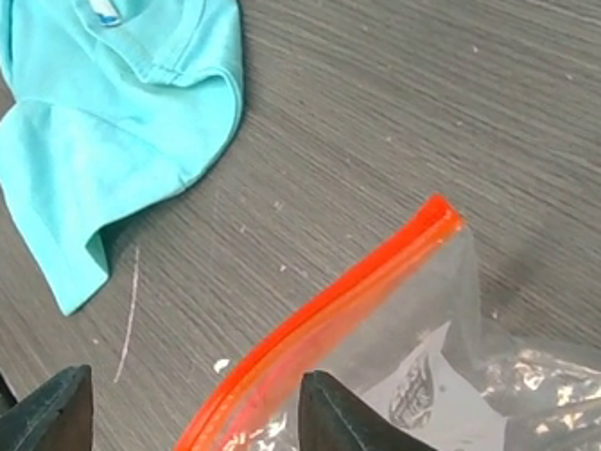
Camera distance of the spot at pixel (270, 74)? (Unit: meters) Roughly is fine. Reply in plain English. The depth of the spot at pixel (270, 74) is 0.39 meters.
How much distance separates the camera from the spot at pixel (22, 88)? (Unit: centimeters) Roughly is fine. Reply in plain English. The spot at pixel (22, 88) sits 50 centimeters from the camera.
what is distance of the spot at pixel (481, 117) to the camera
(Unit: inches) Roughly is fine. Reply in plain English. The estimated depth of the spot at pixel (481, 117) from the camera is 13 inches.
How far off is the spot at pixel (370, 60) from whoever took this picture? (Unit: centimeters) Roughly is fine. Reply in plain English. The camera is separated from the spot at pixel (370, 60) by 36 centimeters.
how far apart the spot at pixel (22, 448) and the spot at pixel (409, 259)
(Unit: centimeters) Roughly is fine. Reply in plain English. From the spot at pixel (22, 448) to the spot at pixel (409, 259) it is 15 centimeters.
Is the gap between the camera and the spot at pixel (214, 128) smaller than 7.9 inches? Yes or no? No
